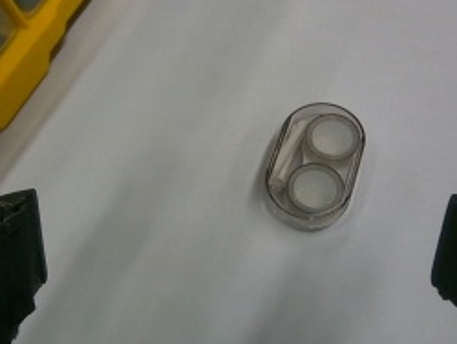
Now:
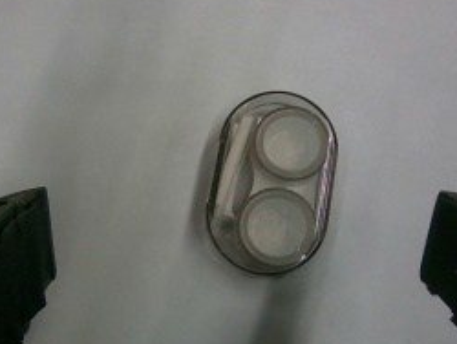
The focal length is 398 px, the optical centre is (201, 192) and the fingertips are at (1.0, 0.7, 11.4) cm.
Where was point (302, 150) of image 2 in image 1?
[339, 142]
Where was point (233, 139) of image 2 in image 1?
[290, 133]
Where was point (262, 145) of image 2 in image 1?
[311, 137]
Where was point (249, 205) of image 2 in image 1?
[297, 172]
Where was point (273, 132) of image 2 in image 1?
[319, 130]
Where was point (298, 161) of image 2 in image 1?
[336, 149]
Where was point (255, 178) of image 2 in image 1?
[304, 157]
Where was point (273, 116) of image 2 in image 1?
[320, 119]
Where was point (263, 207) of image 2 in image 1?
[307, 175]
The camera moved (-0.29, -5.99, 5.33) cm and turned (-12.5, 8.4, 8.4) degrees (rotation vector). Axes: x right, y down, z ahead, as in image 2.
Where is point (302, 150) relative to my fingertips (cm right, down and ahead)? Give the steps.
Match in image 1: (339, 142)
Lens distortion: small
Corrected for the turn = (339, 142) rotated by (12.5, -8.4, -8.4) degrees = (267, 38)
Disparity in y = 38 - 150 = -112 px
Pixels from centre = 38 - 192 = -154 px
Depth = (focal length × move down - pixels from centre × move ahead) / disparity = (398 × (-5.99) - (-154) × 5.33) / (-112) = (-2384.02 - (-820.82)) / (-112) = -1563.2 / (-112) = 14.0 cm
Right of the camera = (x - centre x) × depth / focal length = (302 - 201) × 14.0 / 398 = 3.6 cm
Down from the camera = (y - centre y) × depth / focal length = (150 - 192) × 14.0 / 398 = -1.5 cm
Offset = (right, down, depth) - fingertips = (3.6, -1.5, 14.0) - (1.0, 0.7, 11.4) = (2.6, -2.2, 2.6) cm
Between the fingers? no
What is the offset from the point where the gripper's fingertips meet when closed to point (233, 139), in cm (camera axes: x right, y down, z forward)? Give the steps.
Match in image 1: (290, 133)
Lens distortion: small
Corrected for the turn = (290, 133) rotated by (12.5, -8.4, -8.4) degrees = (217, 33)
Disparity in y = 33 - 139 = -106 px
Pixels from centre = 33 - 192 = -159 px
Depth = (focal length × move down - pixels from centre × move ahead) / disparity = (398 × (-5.99) - (-159) × 5.33) / (-106) = (-2384.02 - (-847.47)) / (-106) = -1536.55 / (-106) = 14.5 cm
Right of the camera = (x - centre x) × depth / focal length = (233 - 201) × 14.5 / 398 = 1.2 cm
Down from the camera = (y - centre y) × depth / focal length = (139 - 192) × 14.5 / 398 = -1.9 cm
Offset = (right, down, depth) - fingertips = (1.2, -1.9, 14.5) - (1.0, 0.7, 11.4) = (0.2, -2.6, 3.1) cm
Between the fingers? no
